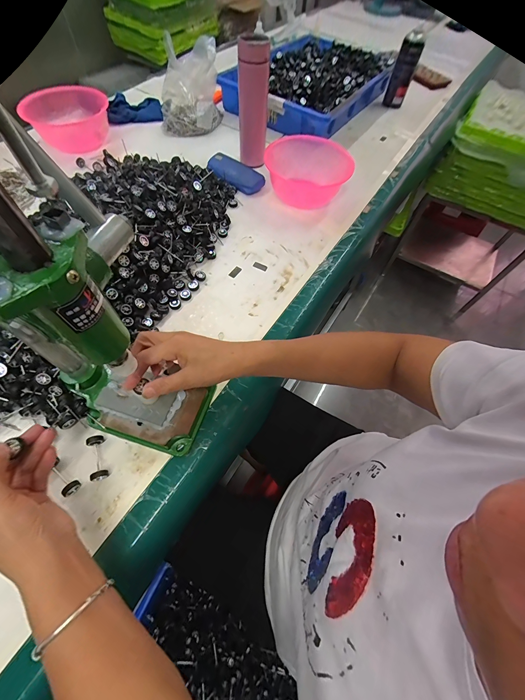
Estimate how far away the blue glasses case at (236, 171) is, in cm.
66.9
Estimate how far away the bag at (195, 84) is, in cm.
76.4
